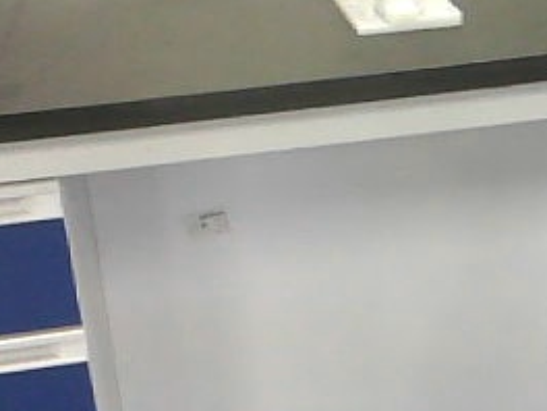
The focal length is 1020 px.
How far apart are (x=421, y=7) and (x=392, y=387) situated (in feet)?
2.117

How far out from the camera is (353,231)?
1356mm

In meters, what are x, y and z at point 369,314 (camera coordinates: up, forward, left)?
(-0.151, 1.410, -0.134)

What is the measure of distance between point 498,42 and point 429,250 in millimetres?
499

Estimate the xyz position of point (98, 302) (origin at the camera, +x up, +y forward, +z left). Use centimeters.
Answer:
(-11.0, 115.8, 19.9)

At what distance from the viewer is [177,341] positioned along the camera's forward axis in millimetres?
1384

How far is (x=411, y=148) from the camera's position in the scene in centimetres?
132.3

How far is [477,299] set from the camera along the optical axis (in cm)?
142.5

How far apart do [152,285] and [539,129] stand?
0.546 meters

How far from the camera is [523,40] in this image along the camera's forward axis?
93.0 centimetres

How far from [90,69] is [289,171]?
42.2cm

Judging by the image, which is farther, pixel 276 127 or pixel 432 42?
pixel 432 42

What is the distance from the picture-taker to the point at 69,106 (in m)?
0.847

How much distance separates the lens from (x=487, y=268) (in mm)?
1409

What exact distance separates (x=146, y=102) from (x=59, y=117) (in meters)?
0.072

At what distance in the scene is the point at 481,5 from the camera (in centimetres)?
106.1

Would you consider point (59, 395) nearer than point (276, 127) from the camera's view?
No

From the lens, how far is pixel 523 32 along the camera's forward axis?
958 millimetres

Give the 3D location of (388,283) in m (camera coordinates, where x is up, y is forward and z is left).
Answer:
(-0.107, 1.395, -0.158)

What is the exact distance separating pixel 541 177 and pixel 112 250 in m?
0.574
